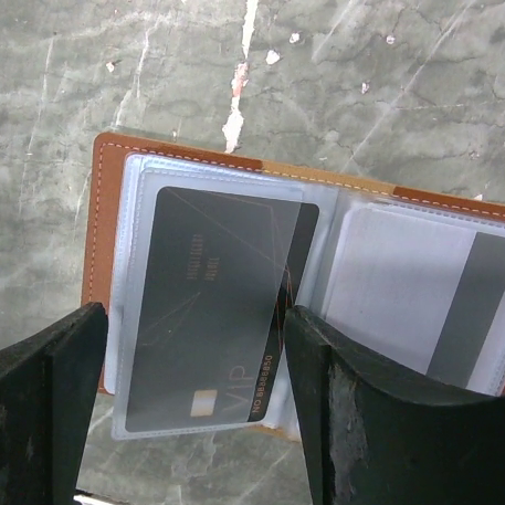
The distance separating the wallet from the fingertips is 2.5 cm.
